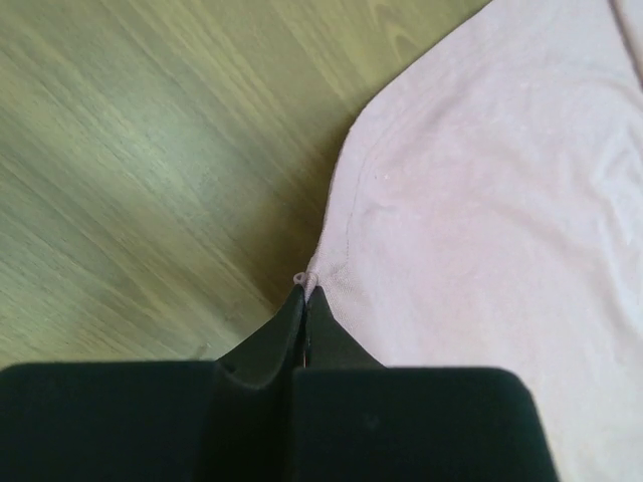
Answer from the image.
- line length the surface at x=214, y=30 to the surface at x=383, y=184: 12.5 cm
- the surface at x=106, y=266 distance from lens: 18.6 cm
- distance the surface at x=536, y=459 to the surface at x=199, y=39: 21.8 cm
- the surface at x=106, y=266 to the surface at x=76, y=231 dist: 2.1 cm
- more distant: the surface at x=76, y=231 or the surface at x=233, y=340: the surface at x=233, y=340
